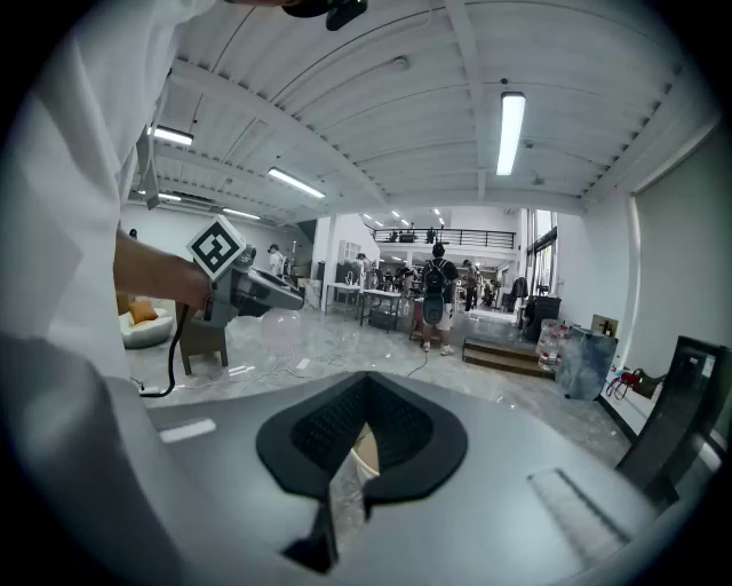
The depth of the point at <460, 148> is 166.3 centimeters.
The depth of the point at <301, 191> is 350.1 centimeters.
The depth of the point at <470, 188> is 250.0 centimeters.
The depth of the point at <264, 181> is 299.5 centimeters.
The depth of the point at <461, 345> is 286.9 centimeters.
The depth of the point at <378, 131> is 165.3 centimeters.
